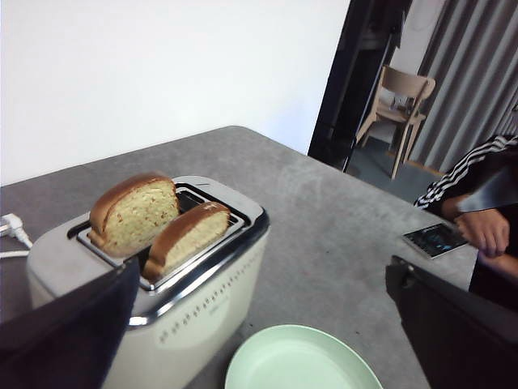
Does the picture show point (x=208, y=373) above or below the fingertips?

Below.

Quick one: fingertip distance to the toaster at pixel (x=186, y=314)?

About 24.2 centimetres.

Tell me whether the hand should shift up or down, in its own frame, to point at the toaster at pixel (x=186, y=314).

Down.

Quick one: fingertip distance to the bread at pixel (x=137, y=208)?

About 28.6 centimetres.

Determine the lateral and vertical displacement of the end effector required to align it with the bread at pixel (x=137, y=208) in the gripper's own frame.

13.3 centimetres to the left; 7.7 centimetres down.

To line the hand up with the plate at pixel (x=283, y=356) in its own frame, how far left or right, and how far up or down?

2.5 centimetres to the right; 30.5 centimetres down.

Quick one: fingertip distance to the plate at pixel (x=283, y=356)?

About 40.9 centimetres.

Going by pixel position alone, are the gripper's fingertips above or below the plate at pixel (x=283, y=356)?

Above.

